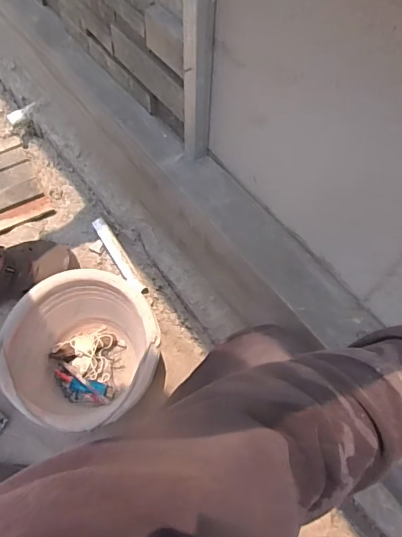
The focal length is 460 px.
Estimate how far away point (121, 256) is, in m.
0.948
